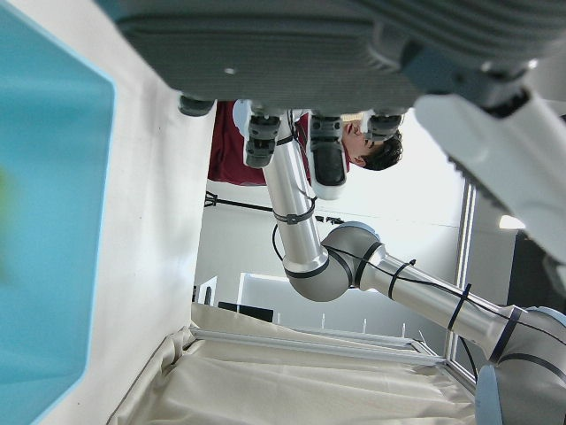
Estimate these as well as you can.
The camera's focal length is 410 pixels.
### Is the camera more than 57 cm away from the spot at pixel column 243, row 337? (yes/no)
yes

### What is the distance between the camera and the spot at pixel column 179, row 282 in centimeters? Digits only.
113.3

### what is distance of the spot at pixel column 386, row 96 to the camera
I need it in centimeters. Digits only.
10.5

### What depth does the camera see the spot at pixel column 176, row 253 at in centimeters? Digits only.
105.1

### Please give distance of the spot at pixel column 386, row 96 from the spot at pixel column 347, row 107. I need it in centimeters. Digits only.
1.1

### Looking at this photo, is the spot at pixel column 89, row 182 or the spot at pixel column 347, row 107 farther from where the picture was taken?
spot at pixel column 89, row 182

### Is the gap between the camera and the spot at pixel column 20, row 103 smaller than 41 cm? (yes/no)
yes

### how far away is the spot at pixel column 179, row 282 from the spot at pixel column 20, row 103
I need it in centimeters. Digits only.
86.7

